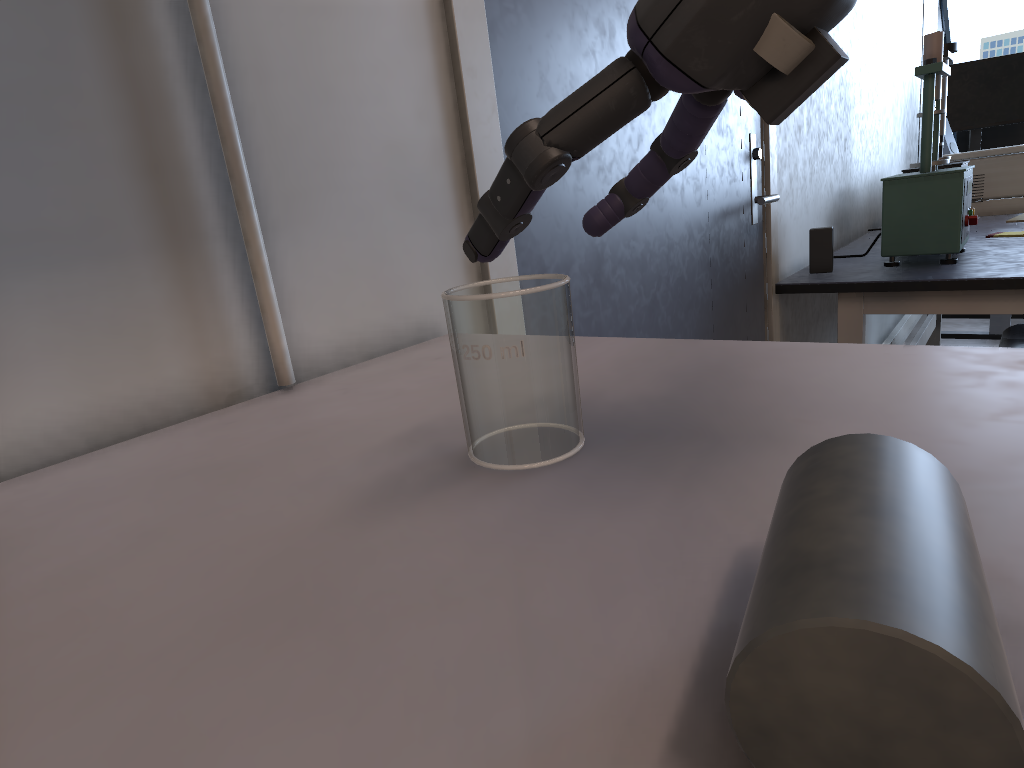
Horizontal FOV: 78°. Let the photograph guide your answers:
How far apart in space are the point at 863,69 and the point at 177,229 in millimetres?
2750

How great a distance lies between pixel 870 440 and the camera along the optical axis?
0.20 m

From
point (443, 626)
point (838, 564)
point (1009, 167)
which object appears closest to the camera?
point (838, 564)

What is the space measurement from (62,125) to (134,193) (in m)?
0.06

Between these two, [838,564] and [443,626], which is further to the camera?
[443,626]

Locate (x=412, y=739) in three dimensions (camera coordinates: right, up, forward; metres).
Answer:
(-0.027, -0.097, 0.173)

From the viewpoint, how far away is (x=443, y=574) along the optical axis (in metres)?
0.25

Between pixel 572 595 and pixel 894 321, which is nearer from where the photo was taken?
pixel 572 595

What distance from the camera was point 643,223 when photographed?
1166 millimetres

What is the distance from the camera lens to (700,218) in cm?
136.3

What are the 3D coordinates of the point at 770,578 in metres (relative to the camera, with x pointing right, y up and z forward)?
(0.061, -0.046, 0.149)

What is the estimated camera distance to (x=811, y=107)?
6.377 ft

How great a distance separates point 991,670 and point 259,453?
401 mm

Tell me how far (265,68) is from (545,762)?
61.4 cm

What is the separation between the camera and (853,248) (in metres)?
2.23

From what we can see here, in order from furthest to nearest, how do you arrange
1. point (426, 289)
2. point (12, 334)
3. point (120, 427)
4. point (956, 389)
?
point (426, 289) > point (120, 427) > point (12, 334) > point (956, 389)

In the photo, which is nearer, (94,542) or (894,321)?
(94,542)

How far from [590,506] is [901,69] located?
371.5 centimetres

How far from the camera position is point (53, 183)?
1.512ft

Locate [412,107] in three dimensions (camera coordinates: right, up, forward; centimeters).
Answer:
(-11.2, 31.2, 71.8)

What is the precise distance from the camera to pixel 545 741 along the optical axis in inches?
6.58

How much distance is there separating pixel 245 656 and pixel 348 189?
1.759 feet

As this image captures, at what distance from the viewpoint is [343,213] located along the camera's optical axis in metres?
0.66
